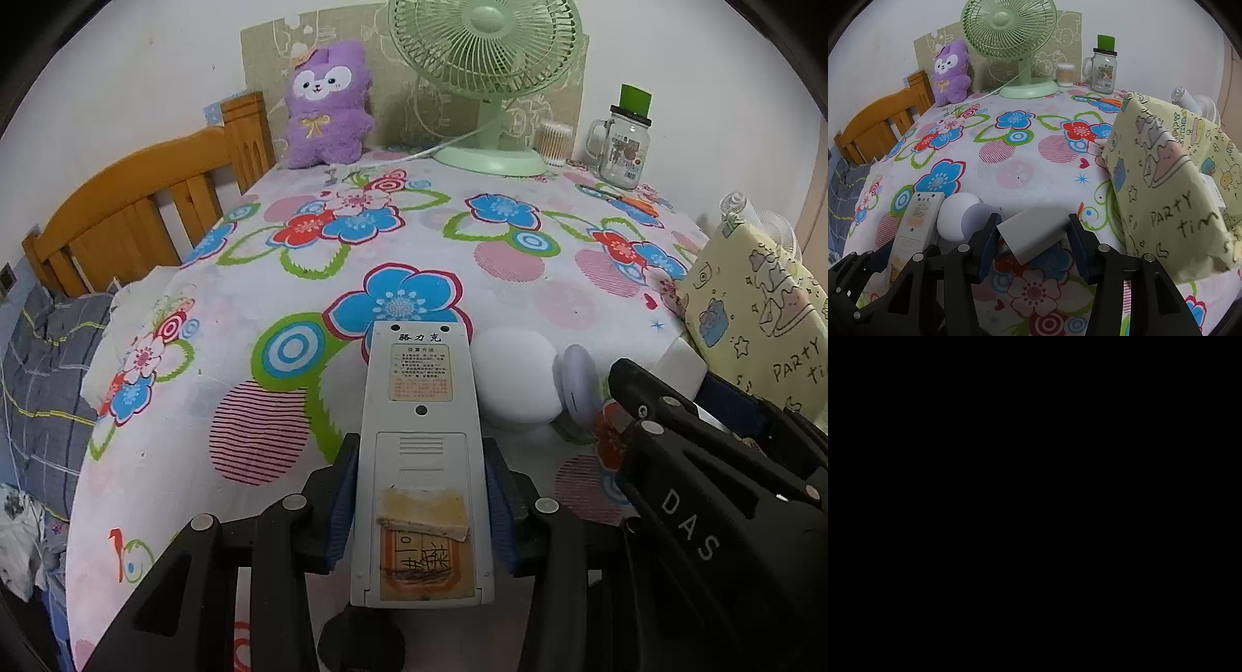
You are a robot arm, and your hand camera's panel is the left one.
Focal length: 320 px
Say how far the flowered tablecloth at (259, 290) is from the white remote control at (420, 455). Reply in plain English.
The distance is about 171 mm.

Please work out how wide the white remote control at (420, 455) is. Reply in plain English.
Maybe 43 mm.

